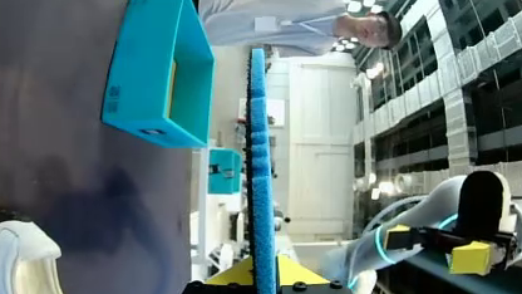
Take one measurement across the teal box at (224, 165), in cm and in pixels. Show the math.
True size ≈ 28.9 cm
Edge pixels: (223, 194), (226, 149)
Apparent size = √((226 - 223)² + (194 - 149)²) = 45 px
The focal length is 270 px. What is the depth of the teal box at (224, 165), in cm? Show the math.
Distance from the camera = focal length · true size / apparent size = 270 · 28.9 / 45 = 173.4 cm
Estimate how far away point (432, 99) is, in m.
4.684
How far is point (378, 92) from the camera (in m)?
7.167
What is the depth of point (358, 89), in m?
7.656
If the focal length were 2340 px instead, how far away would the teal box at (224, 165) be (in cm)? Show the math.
Distance from the camera = focal length · true size / apparent size = 2340 · 28.9 / 45 = 1502.8 cm
